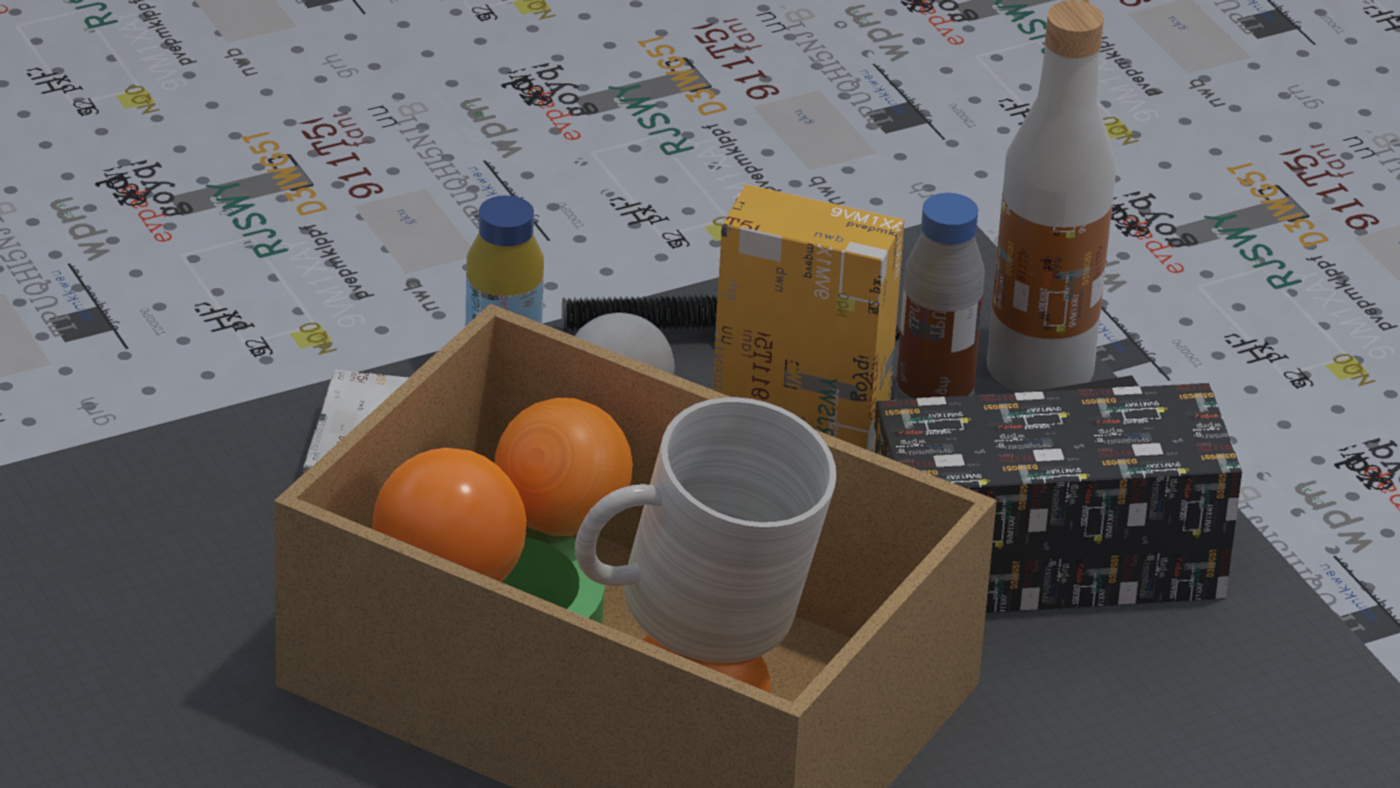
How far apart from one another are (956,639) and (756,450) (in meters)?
0.147

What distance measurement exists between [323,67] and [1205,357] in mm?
784

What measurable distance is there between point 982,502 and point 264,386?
1411 millimetres

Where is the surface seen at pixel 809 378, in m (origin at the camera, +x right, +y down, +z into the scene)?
(0.058, -0.008, 2.782)

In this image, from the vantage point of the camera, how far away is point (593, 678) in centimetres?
256.5

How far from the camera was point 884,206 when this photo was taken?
4195mm

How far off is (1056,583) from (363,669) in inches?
14.68

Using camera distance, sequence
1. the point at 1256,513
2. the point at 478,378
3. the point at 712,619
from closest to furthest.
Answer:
the point at 712,619, the point at 478,378, the point at 1256,513

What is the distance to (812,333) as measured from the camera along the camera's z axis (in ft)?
9.068

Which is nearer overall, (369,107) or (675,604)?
(675,604)

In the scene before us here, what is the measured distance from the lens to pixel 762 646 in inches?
102.74

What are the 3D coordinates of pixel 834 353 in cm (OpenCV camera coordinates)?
(7.1, -2.1, 276.7)

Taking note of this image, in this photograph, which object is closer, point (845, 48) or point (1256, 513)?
point (1256, 513)

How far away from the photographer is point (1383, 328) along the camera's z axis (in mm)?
4092

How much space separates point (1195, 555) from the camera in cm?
275.9

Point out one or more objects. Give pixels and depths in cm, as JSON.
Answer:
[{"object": "mug", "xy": [720, 529], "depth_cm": 254.2}, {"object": "box", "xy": [1085, 488], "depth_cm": 272.0}]

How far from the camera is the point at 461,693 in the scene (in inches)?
103.18

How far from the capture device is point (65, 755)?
8.667ft
